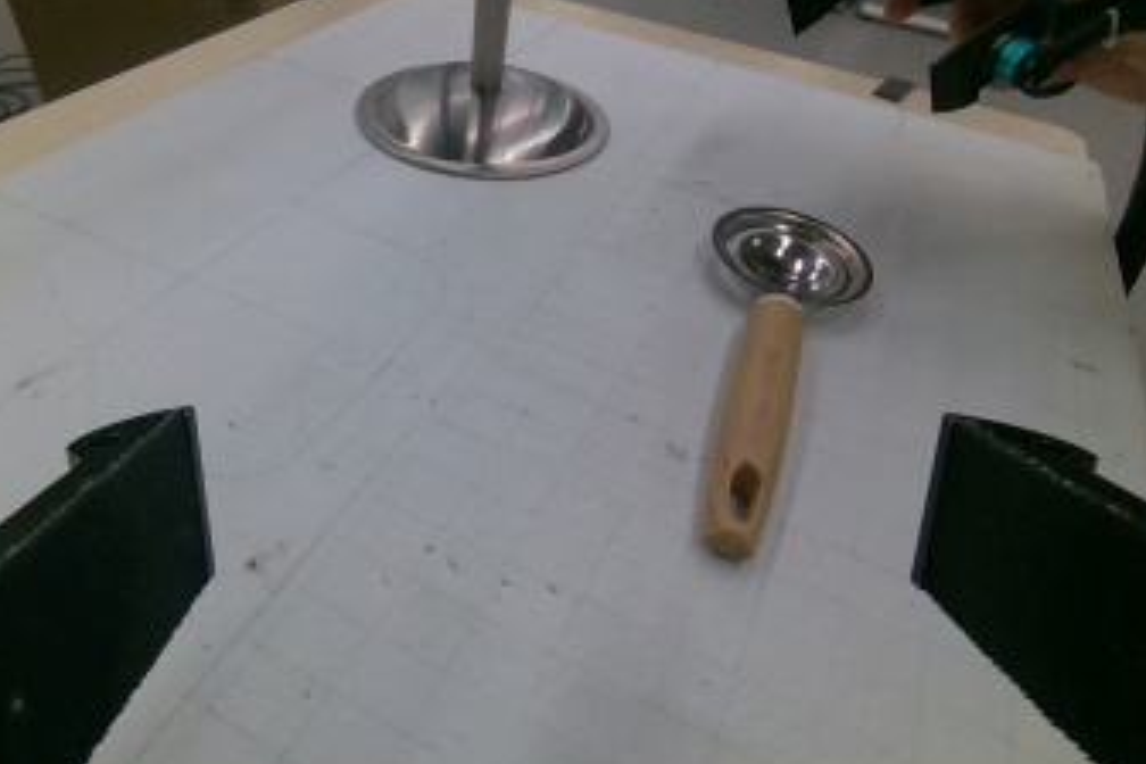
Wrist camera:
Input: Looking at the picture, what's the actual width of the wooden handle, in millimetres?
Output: 22
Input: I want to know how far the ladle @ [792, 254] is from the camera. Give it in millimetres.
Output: 344
